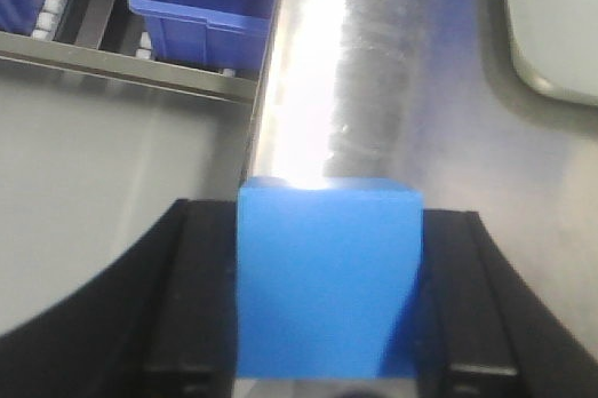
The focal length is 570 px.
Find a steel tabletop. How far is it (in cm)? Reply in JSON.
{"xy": [416, 48], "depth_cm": 31.7}
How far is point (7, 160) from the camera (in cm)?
105.8
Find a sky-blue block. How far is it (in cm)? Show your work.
Position in the image: (331, 277)
Endpoints: (329, 188), (329, 379)
Span in pixels = 379 - 188 = 191 px
Physical span: about 3.5 cm
Distance = focal length * physical span / span in pixels = 570 * 3.5 / 191 = 10.4 cm
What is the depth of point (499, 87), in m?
0.314
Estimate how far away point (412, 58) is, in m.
0.311
